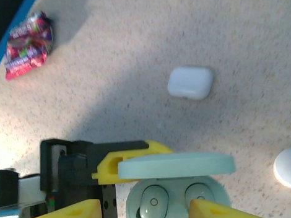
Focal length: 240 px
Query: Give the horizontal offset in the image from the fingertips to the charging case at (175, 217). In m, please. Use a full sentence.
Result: Measured left/right from the fingertips, the charging case at (175, 217) sits 0.017 m right.
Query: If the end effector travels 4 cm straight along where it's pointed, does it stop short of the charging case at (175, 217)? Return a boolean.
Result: false
